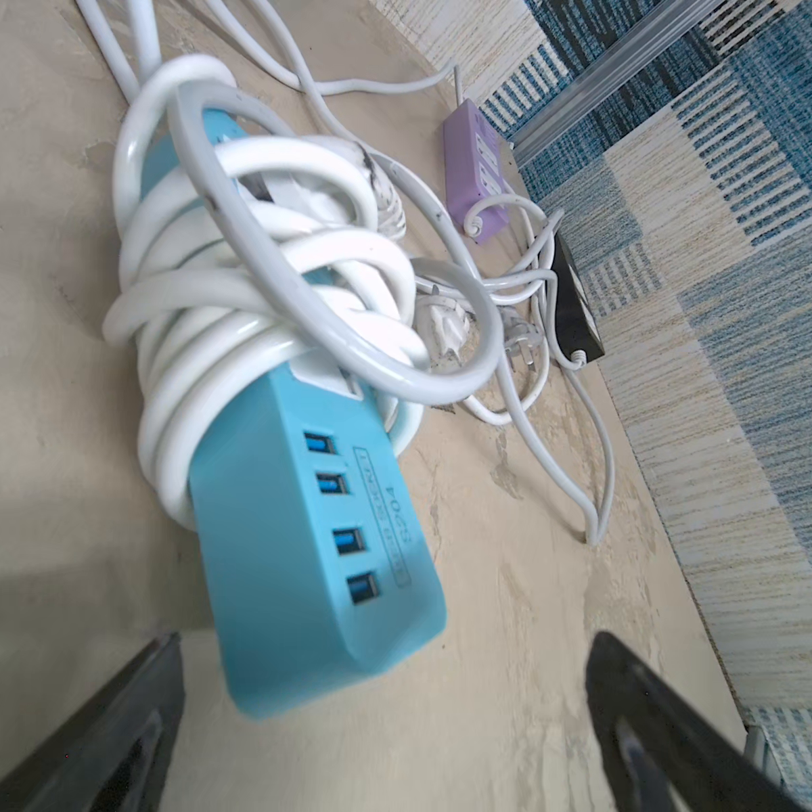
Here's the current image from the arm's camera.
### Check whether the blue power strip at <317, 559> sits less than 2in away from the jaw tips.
Yes

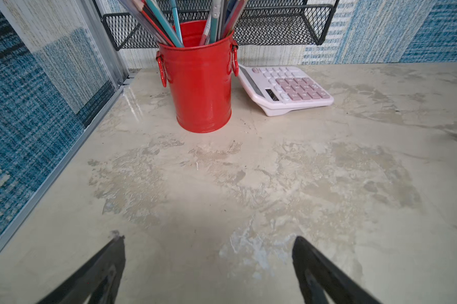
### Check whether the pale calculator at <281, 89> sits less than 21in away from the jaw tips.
Yes

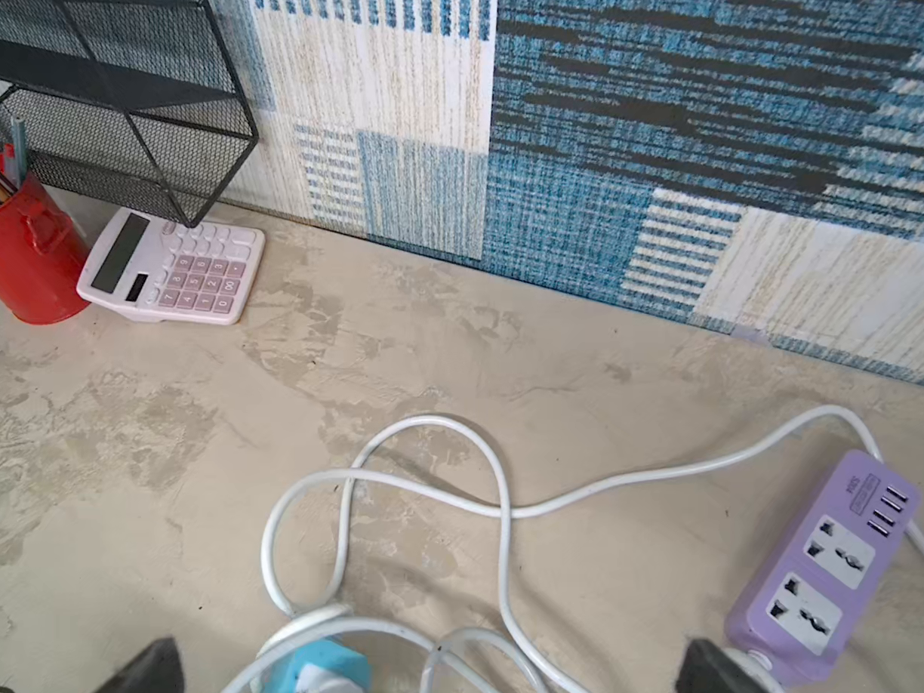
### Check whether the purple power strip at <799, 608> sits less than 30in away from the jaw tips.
Yes

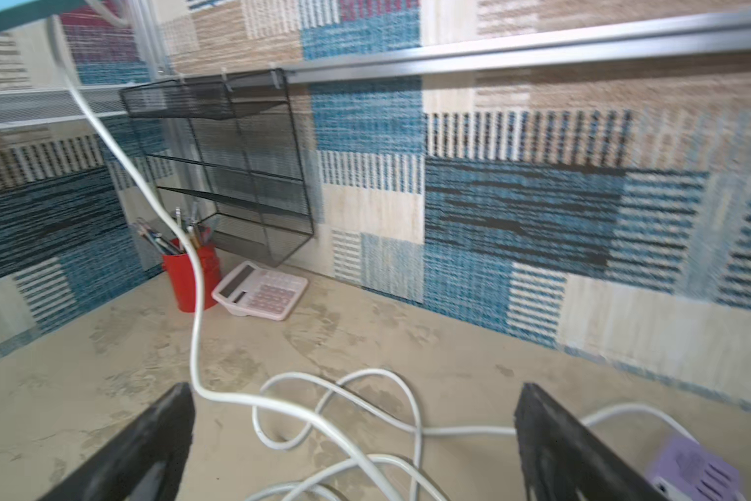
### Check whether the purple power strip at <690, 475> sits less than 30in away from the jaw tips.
Yes

